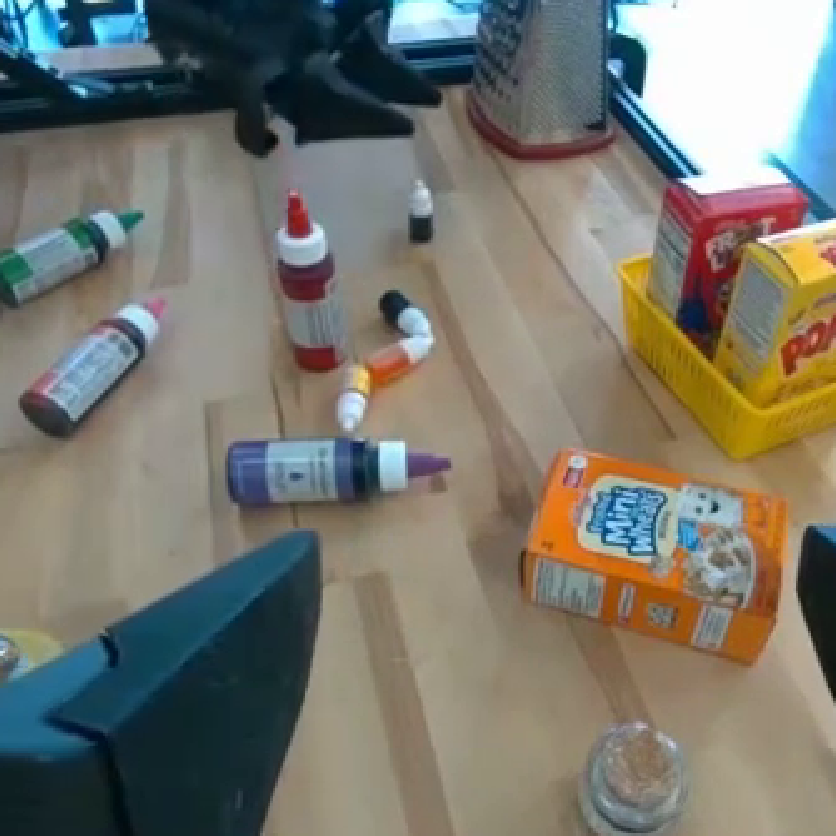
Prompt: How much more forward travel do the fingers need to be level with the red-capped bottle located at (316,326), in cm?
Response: 40.1

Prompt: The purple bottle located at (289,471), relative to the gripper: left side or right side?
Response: left

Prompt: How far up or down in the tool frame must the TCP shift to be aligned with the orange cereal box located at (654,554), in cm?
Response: down by 13.7

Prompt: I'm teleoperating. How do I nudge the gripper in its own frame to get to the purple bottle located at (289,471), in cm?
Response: left by 12.5, then down by 11.8, then forward by 30.3

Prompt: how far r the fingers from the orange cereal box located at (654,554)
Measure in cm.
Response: 29.0

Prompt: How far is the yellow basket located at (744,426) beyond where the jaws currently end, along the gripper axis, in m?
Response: 0.339

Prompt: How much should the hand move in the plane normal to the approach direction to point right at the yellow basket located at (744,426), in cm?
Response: right by 12.6, then down by 10.6

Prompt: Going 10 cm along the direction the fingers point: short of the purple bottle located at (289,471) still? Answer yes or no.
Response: yes

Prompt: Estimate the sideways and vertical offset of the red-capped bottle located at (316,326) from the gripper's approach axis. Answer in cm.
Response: left by 12.7, then down by 6.2

